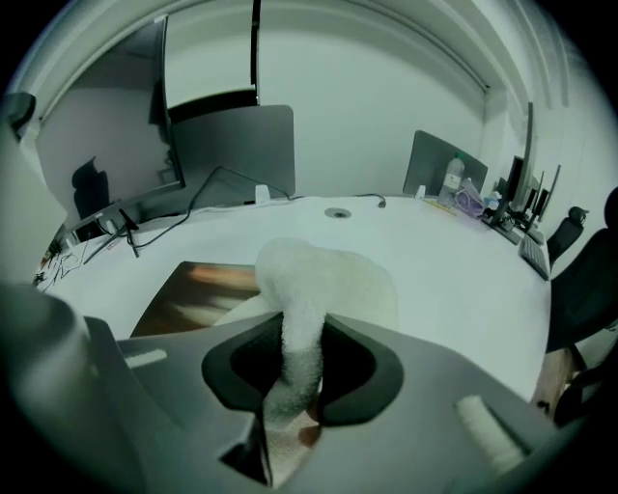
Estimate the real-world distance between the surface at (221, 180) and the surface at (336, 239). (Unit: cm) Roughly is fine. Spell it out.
Twenty-nine centimetres.

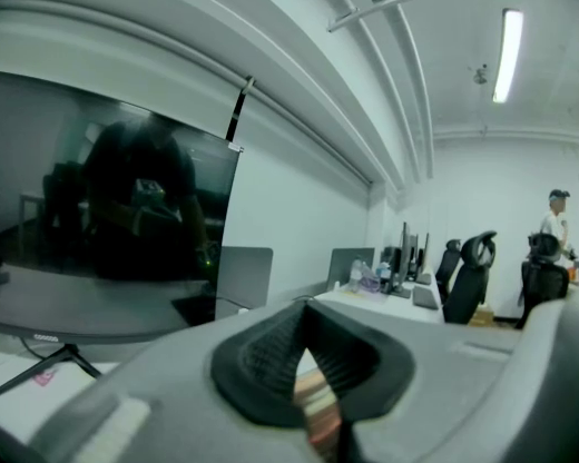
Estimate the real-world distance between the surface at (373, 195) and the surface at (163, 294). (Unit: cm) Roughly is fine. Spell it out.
One hundred sixty-five centimetres.

